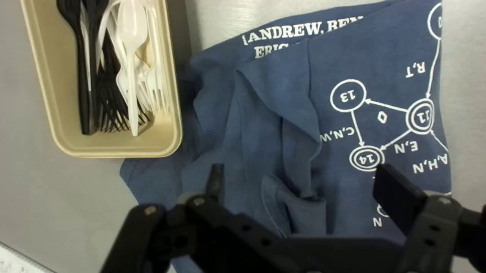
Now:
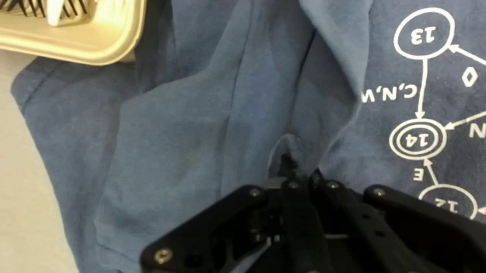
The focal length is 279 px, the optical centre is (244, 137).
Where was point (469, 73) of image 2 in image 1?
[381, 115]
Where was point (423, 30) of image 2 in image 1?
[346, 93]
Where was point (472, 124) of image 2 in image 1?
[395, 145]
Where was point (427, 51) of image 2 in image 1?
[352, 105]
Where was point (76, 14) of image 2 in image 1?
[144, 122]
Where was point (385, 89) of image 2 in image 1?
[334, 132]
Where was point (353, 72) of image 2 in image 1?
[306, 131]
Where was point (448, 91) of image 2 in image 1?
[373, 127]
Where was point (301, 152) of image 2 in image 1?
[292, 181]
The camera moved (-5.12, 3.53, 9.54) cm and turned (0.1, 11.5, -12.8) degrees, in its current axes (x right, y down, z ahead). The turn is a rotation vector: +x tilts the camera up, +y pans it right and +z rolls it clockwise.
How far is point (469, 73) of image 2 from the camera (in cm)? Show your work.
Same point in image 1: (381, 115)
Lens distortion: small
With the camera's turn undone = (381, 115) rotated by (-0.1, -11.5, 12.8) degrees = (319, 140)
Disparity in x = 319 - 469 = -150 px
Pixels from centre = 319 - 244 = 75 px
Depth = (focal length * move right - pixels from centre * move ahead) / disparity = (279 * (-5.12) - 75 * 9.54) / (-150) = (-1428.48 - 715.5) / (-150) = -2143.98 / (-150) = 14.3 cm
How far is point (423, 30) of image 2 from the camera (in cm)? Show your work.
Same point in image 1: (346, 93)
Lens distortion: small
With the camera's turn undone = (346, 93) rotated by (-0.1, -11.5, 12.8) degrees = (293, 112)
Disparity in x = 293 - 423 = -130 px
Pixels from centre = 293 - 244 = 49 px
Depth = (focal length * move right - pixels from centre * move ahead) / disparity = (279 * (-5.12) - 49 * 9.54) / (-130) = (-1428.48 - 467.46) / (-130) = -1895.94 / (-130) = 14.6 cm
